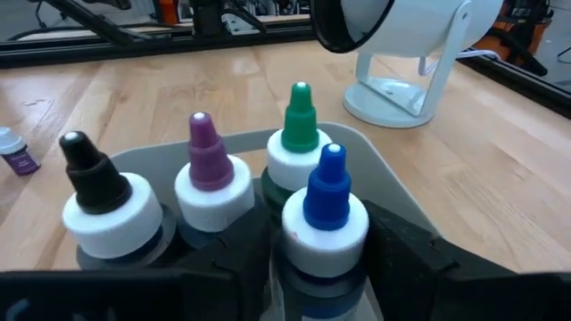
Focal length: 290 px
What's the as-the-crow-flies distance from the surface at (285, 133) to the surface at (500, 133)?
roughly 29.1 centimeters

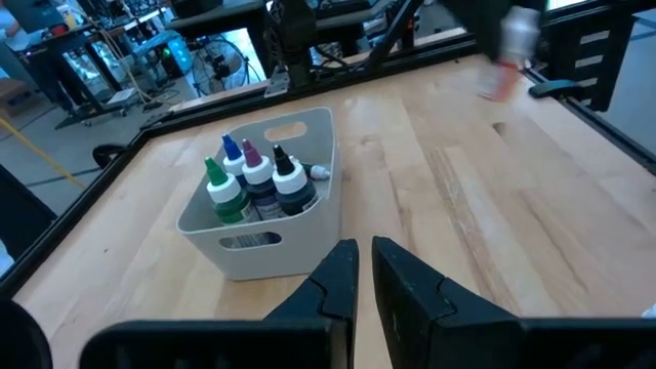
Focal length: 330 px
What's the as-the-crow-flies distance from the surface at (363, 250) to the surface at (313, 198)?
roughly 8.0 centimeters

